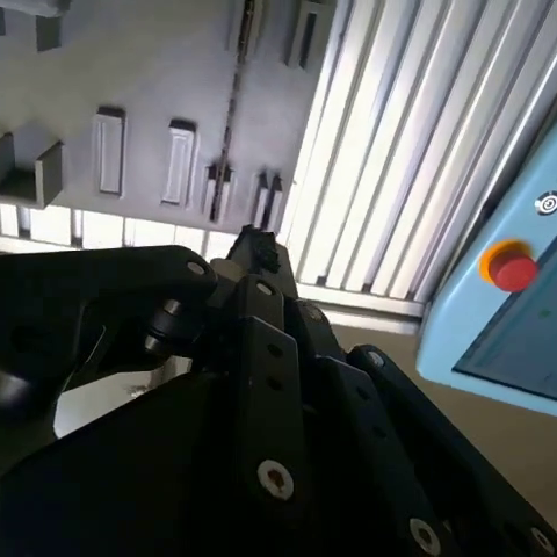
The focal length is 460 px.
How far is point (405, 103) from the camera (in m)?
0.307
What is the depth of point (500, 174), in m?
0.333
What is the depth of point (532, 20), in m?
0.283
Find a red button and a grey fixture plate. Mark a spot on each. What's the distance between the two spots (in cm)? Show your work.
Red button: at (514, 269), depth: about 31.6 cm
Grey fixture plate: at (150, 63), depth: about 28.3 cm
Gap in the image plane: about 27.7 cm
Depth gap = 31.6 - 28.3 = 3.3 cm
Distance = sqrt(gap in the image plane^2 + depth gap^2) = sqrt(27.7^2 + 3.3^2) = 27.9 cm
